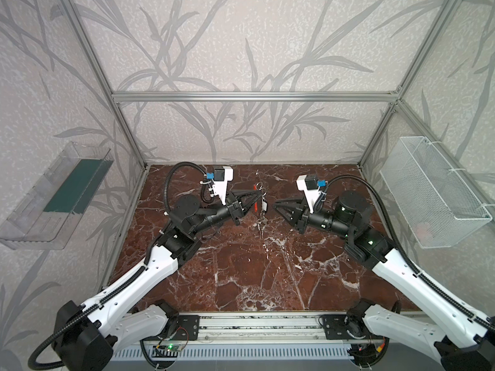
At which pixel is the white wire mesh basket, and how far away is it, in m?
(445, 213), 0.628 m
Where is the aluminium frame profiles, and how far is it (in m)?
(470, 185), 0.662 m
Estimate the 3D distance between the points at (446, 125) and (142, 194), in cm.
124.3
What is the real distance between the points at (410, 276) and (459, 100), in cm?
63.2
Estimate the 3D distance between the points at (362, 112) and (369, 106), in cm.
3.9
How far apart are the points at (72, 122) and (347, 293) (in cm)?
112.8
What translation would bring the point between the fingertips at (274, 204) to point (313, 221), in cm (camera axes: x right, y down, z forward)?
9.1, 3.8, -6.1
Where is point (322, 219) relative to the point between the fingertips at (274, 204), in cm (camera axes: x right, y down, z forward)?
10.9, 3.2, -7.0
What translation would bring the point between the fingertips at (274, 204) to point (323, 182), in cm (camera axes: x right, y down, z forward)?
10.3, -6.0, -9.4
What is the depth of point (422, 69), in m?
0.866
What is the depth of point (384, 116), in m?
1.050
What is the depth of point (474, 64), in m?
0.682
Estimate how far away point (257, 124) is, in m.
1.113
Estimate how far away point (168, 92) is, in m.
0.969
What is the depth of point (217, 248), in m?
0.935
